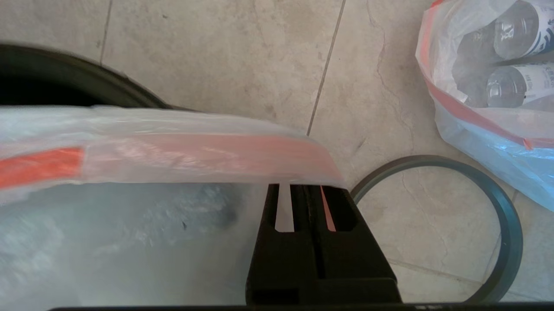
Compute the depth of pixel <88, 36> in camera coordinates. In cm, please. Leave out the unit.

38.9

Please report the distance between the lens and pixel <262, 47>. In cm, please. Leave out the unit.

38.1

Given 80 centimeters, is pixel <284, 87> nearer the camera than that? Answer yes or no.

yes

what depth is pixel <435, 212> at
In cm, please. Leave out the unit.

38.6

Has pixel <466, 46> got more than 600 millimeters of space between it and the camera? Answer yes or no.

no

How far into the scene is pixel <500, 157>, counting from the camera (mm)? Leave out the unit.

315

